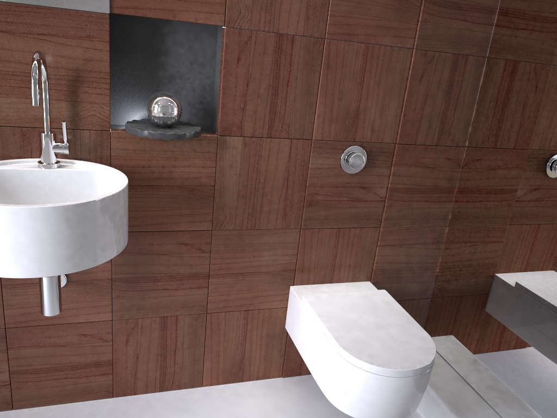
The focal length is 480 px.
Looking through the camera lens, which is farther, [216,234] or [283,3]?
[216,234]

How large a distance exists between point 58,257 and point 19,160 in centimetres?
42

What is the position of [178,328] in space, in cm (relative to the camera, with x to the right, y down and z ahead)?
(-35, 42, 169)

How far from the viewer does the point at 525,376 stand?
5.02 feet

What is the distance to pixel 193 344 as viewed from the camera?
1733 millimetres

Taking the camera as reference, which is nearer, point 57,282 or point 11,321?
point 57,282

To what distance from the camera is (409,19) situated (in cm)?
156

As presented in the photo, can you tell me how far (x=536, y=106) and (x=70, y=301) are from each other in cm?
158

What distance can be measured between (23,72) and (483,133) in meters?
1.47

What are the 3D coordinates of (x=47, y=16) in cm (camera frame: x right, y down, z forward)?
(-60, -50, 126)

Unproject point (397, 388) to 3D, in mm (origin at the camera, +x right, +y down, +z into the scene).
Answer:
(331, 497, 1338)

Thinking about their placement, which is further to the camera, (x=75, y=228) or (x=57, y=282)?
(x=57, y=282)

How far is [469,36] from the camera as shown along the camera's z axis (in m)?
1.63

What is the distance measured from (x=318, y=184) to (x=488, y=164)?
23.5 inches

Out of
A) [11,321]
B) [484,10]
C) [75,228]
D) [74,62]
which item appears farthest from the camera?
[484,10]

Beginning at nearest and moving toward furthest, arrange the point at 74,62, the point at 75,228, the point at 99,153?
the point at 75,228 < the point at 74,62 < the point at 99,153

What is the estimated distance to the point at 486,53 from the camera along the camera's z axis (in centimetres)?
167

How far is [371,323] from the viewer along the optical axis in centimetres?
153

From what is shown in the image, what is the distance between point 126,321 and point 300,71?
1.00m

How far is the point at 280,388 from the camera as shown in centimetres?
185

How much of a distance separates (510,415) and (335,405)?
24.4 inches

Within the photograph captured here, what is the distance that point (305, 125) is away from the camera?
1577 millimetres

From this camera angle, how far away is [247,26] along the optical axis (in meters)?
1.42
